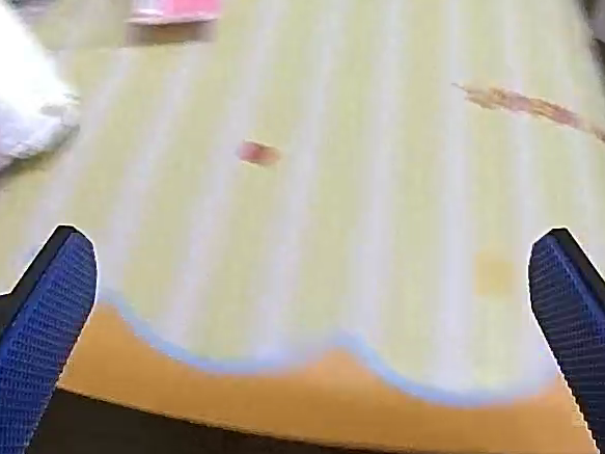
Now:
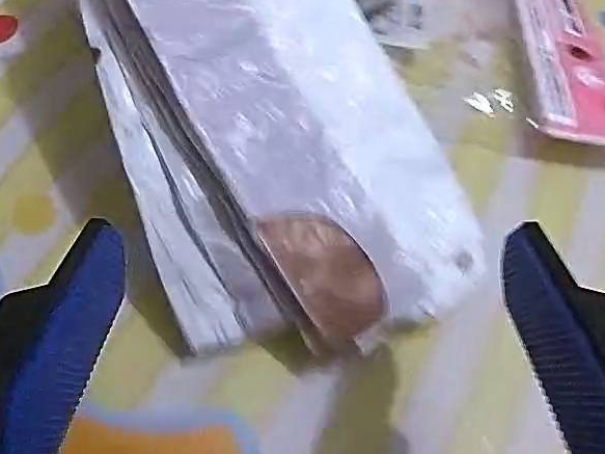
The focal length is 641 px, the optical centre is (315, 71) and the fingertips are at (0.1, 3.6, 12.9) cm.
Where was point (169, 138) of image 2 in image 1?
out of view
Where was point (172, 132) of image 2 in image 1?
out of view
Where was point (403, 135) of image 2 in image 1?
[8, 40]
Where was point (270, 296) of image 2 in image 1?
out of view
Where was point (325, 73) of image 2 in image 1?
out of view
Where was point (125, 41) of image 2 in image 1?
out of view
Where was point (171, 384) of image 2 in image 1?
out of view
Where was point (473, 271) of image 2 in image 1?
[65, 116]
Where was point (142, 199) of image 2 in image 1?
out of view
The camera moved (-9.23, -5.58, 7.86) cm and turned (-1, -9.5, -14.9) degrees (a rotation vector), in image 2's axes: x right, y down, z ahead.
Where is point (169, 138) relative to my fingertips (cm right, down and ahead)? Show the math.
In image 1: out of view, so can't triangulate
Depth ≈ 13.9 cm
Right of the camera = (x − centre x) × depth ÷ focal length = (169 − 315) × 13.9 ÷ 641 = -3.2 cm
Down from the camera = (y − centre y) × depth ÷ focal length = (138 − 71) × 13.9 ÷ 641 = 1.5 cm
Offset = (right, down, depth) − fingertips = (-3.2, 1.5, 13.9) − (0.1, 3.6, 12.9) = (-3.3, -2.1, 1.0) cm
Between the fingers? no
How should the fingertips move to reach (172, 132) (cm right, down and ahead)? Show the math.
In image 1: out of view, so can't triangulate
Depth ≈ 13.9 cm
Right of the camera = (x − centre x) × depth ÷ focal length = (172 − 315) × 13.9 ÷ 641 = -3.1 cm
Down from the camera = (y − centre y) × depth ÷ focal length = (132 − 71) × 13.9 ÷ 641 = 1.3 cm
Offset = (right, down, depth) − fingertips = (-3.1, 1.3, 13.9) − (0.1, 3.6, 12.9) = (-3.2, -2.3, 1.0) cm
Between the fingers? no
